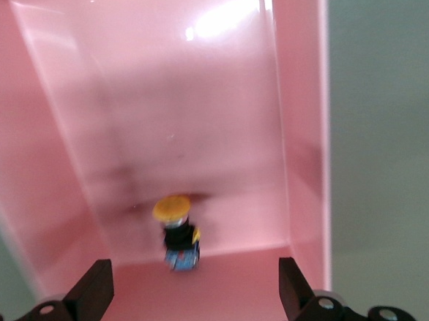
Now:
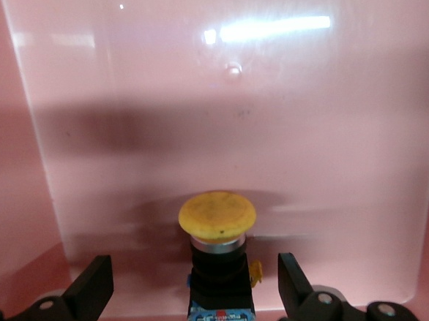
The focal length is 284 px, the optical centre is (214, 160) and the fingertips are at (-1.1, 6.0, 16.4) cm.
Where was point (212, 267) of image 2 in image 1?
[173, 234]
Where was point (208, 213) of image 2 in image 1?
[166, 207]
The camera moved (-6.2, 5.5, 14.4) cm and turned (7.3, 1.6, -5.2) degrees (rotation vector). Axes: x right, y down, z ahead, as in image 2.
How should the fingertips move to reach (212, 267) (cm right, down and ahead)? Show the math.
In image 1: (173, 234)
Lens distortion: small
With the camera's turn undone = (173, 234) rotated by (-7.3, -1.6, 5.2) degrees = (154, 270)
Parallax in x = 154 - 212 = -58 px
Pixels from centre = 154 - 214 = -60 px
Depth = (focal length * move right - pixels from centre * move ahead) / parallax = (284 * (-6.2) - (-60) * 14.4) / (-58) = (-1760.8 - (-864)) / (-58) = -896.8 / (-58) = 15.5 cm
Right of the camera = (x - centre x) * depth / focal length = (212 - 214) * 15.5 / 284 = -0.1 cm
Down from the camera = (y - centre y) * depth / focal length = (267 - 160) * 15.5 / 284 = 5.8 cm
From the fingertips = (right, down, depth) - fingertips = (-0.1, 5.8, 15.5) - (-1.1, 6.0, 16.4) = (1.0, -0.2, -0.9) cm
Between the fingers? yes
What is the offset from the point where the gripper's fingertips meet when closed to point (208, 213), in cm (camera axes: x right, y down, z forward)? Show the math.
In image 1: (166, 207)
Lens distortion: small
With the camera's turn undone = (166, 207) rotated by (-7.3, -1.6, 5.2) degrees = (150, 240)
Parallax in x = 150 - 208 = -58 px
Pixels from centre = 150 - 214 = -64 px
Depth = (focal length * move right - pixels from centre * move ahead) / parallax = (284 * (-6.2) - (-64) * 14.4) / (-58) = (-1760.8 - (-921.6)) / (-58) = -839.2 / (-58) = 14.5 cm
Right of the camera = (x - centre x) * depth / focal length = (208 - 214) * 14.5 / 284 = -0.3 cm
Down from the camera = (y - centre y) * depth / focal length = (213 - 160) * 14.5 / 284 = 2.7 cm
From the fingertips = (right, down, depth) - fingertips = (-0.3, 2.7, 14.5) - (-1.1, 6.0, 16.4) = (0.8, -3.3, -1.9) cm
Between the fingers? no
